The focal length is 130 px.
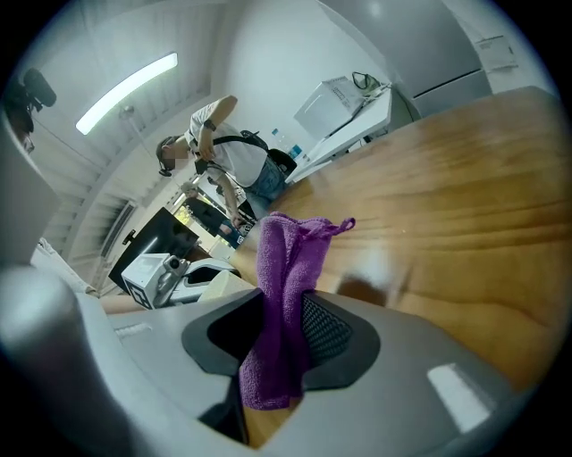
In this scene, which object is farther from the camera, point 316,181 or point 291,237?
point 316,181

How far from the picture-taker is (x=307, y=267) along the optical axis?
0.103 m

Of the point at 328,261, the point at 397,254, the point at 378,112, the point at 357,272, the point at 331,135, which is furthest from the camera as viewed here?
the point at 331,135

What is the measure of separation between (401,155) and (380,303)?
0.242 meters

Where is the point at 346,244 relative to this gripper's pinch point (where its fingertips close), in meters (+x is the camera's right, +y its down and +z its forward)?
(0.089, -0.028, 0.062)

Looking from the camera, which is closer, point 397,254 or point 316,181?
point 397,254

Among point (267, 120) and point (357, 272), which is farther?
point (267, 120)

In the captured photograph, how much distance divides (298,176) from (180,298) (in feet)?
2.310

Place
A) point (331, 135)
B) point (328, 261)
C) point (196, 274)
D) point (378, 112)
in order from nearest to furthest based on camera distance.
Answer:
point (328, 261) < point (196, 274) < point (378, 112) < point (331, 135)

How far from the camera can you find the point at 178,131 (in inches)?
80.01

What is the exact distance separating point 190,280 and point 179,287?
0.091 feet

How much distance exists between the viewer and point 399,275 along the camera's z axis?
0.305ft

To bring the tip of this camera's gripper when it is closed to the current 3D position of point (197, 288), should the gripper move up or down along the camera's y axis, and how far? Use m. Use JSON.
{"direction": "down", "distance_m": 0.039}

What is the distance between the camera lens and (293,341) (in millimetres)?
89

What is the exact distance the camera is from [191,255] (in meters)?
1.801

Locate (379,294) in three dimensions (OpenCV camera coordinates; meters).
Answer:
(0.083, 0.061, 0.097)

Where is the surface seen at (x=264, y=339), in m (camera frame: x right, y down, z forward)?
(-0.016, 0.093, 0.090)

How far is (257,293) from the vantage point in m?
0.094

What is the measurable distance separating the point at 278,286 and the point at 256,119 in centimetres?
252.3

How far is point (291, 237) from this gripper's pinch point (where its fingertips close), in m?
0.045

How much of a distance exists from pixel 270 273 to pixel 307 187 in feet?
1.299

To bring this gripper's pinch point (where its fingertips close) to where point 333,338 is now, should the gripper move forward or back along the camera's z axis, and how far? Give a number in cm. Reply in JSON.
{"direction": "back", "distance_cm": 4.7}

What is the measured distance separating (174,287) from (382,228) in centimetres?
30.6

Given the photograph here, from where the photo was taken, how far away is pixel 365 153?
0.939ft

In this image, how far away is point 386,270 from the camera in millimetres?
106

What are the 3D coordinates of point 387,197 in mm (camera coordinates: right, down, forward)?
(142, -38, 158)

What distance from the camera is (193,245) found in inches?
68.53
